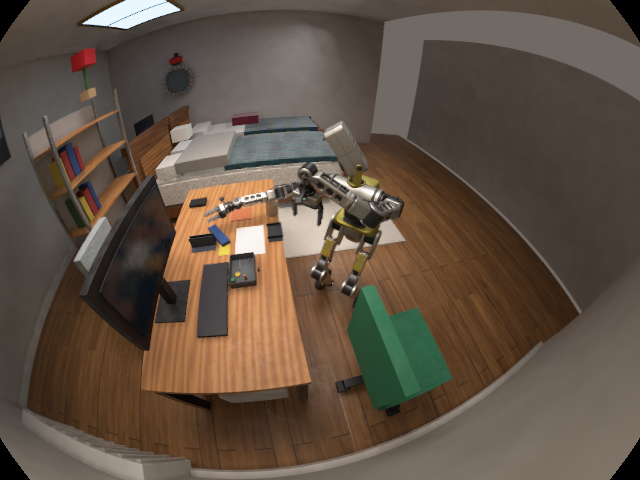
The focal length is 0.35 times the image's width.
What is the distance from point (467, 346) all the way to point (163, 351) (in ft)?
7.24

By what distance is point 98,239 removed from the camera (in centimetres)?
103.3

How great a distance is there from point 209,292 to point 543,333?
3.23 metres

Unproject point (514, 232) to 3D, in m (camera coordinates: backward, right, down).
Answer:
(-2.840, 3.283, -0.127)

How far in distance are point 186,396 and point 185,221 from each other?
118.0 cm

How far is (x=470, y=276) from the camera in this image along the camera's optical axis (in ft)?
7.05

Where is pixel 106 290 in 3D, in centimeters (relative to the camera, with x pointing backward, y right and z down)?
(-45.9, -64.8, 15.3)

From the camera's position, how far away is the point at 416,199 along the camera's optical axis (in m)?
3.25

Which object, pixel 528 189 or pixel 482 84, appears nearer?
pixel 528 189

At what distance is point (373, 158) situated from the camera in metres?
4.33

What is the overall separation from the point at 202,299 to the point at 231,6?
437.1 cm

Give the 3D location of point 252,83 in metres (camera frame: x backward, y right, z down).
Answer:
(-3.571, -1.321, -3.063)

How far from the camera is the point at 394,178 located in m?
3.71

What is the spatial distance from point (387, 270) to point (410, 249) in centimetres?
46.5

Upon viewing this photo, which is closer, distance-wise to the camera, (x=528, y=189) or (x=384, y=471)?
(x=384, y=471)

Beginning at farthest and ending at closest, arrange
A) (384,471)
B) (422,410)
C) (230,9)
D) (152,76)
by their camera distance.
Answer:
1. (152,76)
2. (230,9)
3. (422,410)
4. (384,471)

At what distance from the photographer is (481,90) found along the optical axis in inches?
115.06

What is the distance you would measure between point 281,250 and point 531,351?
2483 millimetres

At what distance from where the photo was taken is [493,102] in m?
2.77

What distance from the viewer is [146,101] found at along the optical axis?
3.05 meters

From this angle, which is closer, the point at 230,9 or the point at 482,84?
the point at 230,9

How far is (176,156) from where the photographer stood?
2.32m

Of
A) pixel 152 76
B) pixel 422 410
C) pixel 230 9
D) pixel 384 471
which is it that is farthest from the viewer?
pixel 152 76
